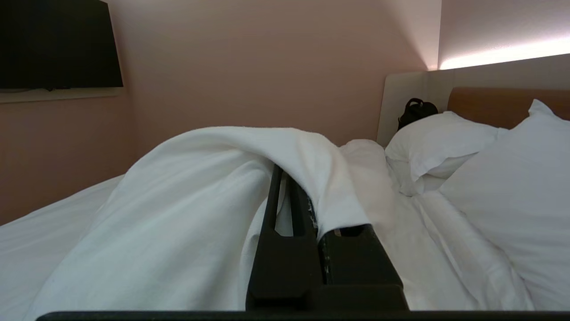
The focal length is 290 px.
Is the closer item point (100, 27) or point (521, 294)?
point (521, 294)

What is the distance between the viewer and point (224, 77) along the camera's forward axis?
98.04 inches

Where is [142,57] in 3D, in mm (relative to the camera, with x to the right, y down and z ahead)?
(-1262, -914, 2540)

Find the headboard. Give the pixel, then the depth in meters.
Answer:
(489, 105), 1.388 meters

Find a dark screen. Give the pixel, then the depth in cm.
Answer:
[58,44], 208.9 cm

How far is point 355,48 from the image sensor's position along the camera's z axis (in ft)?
7.486

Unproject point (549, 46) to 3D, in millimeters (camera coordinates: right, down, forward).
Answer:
(1208, -525, 1314)

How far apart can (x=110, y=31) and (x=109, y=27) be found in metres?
0.036

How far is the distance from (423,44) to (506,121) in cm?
120.7

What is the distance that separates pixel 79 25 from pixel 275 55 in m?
1.530

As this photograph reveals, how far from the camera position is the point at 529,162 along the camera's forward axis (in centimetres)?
82.1

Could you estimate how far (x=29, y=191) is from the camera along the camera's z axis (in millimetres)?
1933

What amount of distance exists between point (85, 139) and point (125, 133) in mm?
408

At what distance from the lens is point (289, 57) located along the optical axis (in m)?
2.370

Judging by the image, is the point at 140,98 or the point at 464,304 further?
the point at 140,98

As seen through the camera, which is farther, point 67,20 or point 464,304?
point 67,20

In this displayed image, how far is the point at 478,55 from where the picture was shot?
5.923ft

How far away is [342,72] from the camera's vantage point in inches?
92.58

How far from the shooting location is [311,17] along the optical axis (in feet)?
7.409
